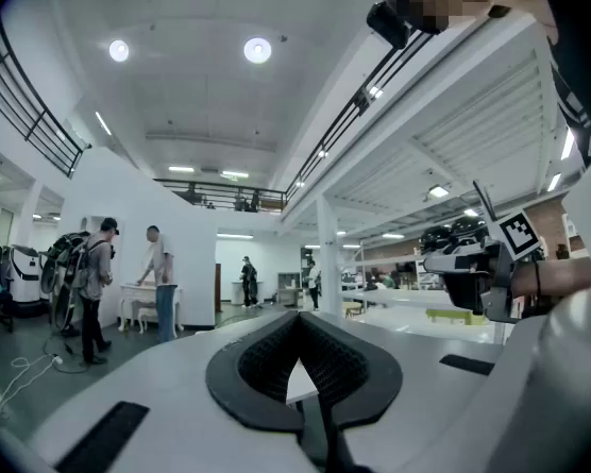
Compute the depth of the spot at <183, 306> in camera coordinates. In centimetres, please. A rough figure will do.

234 centimetres

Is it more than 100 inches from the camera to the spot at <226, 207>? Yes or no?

Yes

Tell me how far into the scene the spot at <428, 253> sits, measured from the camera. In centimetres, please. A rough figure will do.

112 centimetres

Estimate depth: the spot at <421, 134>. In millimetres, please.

1515 millimetres

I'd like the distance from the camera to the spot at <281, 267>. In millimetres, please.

5826 millimetres

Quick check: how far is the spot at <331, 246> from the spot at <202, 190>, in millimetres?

4539 millimetres

